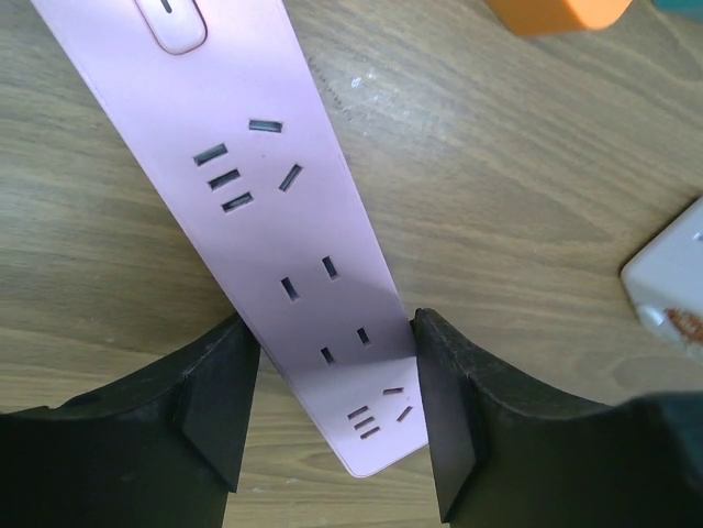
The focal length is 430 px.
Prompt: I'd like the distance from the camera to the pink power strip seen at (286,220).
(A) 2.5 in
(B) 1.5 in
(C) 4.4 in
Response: (C) 4.4 in

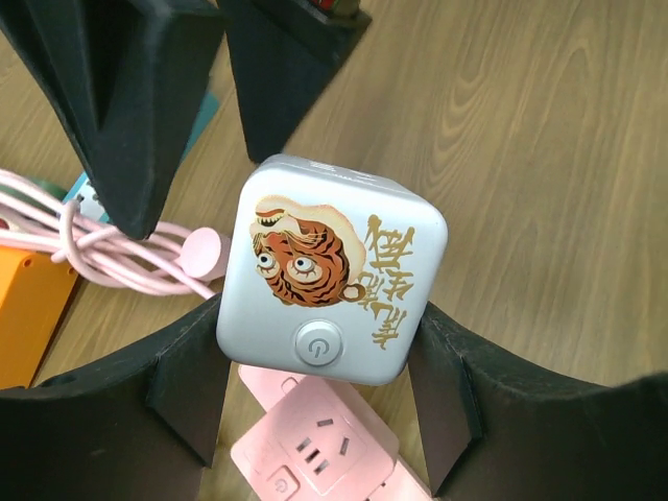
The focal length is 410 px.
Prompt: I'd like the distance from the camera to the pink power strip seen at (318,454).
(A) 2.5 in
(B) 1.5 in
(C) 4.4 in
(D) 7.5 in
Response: (D) 7.5 in

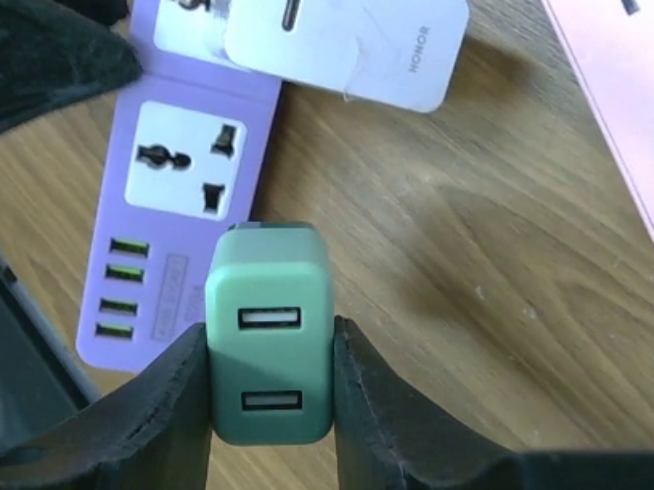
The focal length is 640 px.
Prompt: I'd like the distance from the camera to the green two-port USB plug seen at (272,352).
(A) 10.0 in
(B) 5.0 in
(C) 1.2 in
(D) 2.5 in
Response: (B) 5.0 in

